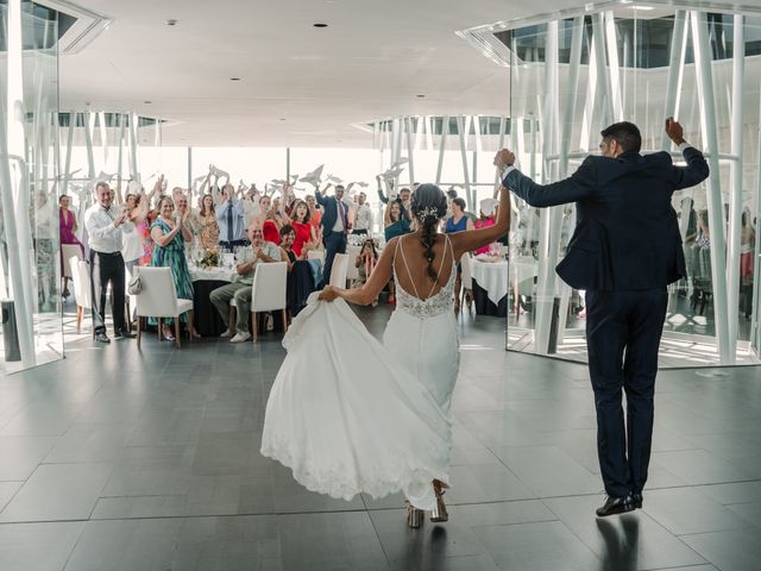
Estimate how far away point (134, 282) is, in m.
9.06
